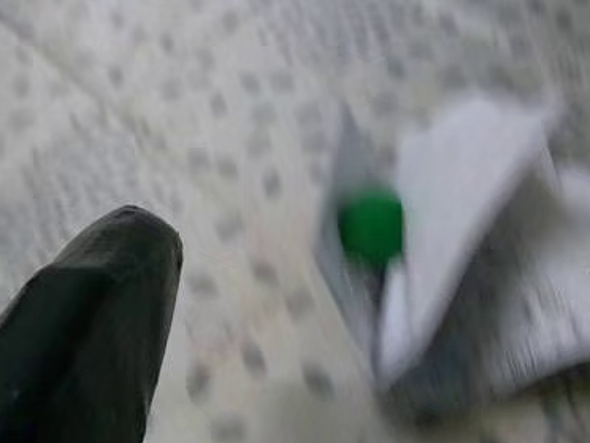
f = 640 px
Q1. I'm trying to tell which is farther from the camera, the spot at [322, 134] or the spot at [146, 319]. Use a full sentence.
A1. As for the spot at [322, 134] and the spot at [146, 319], the farther away is the spot at [322, 134].

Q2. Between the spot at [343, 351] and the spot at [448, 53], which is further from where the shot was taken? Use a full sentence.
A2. Of the spot at [448, 53] and the spot at [343, 351], the more remote from the camera is the spot at [448, 53].

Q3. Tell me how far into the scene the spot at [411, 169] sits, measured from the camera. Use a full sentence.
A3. The camera is separated from the spot at [411, 169] by 18.2 cm.

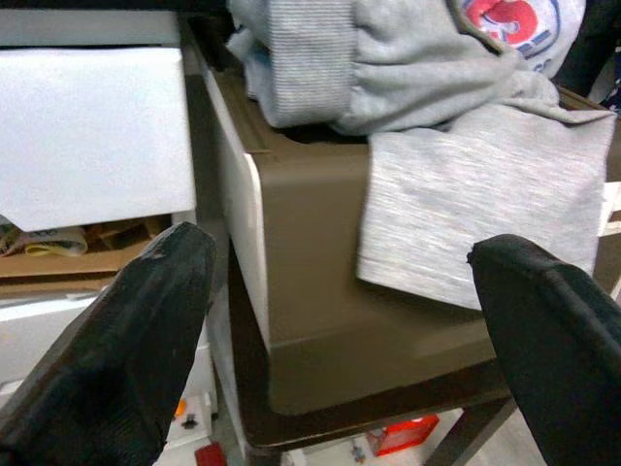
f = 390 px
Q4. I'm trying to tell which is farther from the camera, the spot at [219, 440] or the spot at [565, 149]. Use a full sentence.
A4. As for the spot at [219, 440] and the spot at [565, 149], the farther away is the spot at [219, 440].

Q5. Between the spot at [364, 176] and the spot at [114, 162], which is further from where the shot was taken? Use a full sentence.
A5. Of the spot at [114, 162] and the spot at [364, 176], the more remote from the camera is the spot at [114, 162].

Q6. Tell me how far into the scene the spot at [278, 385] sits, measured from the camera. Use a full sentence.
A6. The camera is separated from the spot at [278, 385] by 29.3 cm.

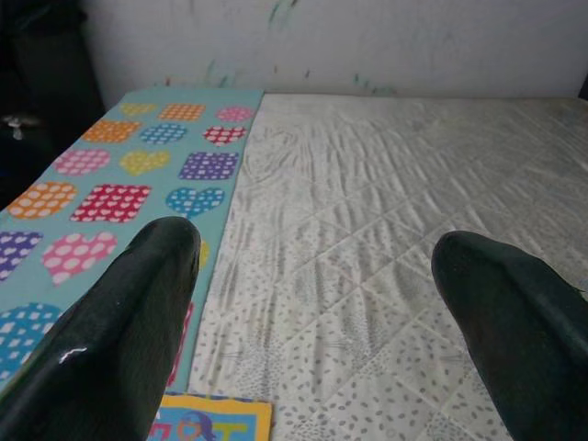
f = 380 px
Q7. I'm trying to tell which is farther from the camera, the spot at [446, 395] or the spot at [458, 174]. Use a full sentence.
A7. As for the spot at [446, 395] and the spot at [458, 174], the farther away is the spot at [458, 174].

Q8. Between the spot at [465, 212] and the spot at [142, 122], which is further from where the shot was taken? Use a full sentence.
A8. Of the spot at [142, 122] and the spot at [465, 212], the more remote from the camera is the spot at [142, 122].

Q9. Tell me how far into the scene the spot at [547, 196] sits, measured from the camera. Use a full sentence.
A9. The camera is separated from the spot at [547, 196] by 85.0 cm.

